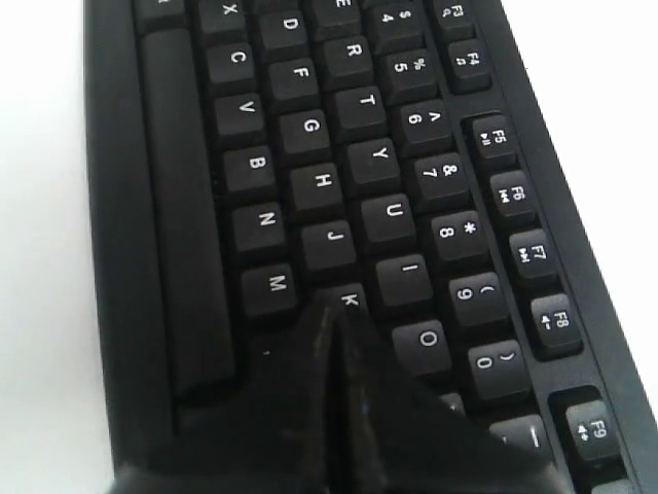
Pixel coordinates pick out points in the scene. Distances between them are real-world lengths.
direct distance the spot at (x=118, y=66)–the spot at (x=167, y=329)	8.9 centimeters.
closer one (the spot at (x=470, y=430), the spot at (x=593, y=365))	The spot at (x=470, y=430).
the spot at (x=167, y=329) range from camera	14.2 centimeters.
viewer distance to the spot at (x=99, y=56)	17.1 centimeters.
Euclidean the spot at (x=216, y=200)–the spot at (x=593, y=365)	11.6 centimeters.
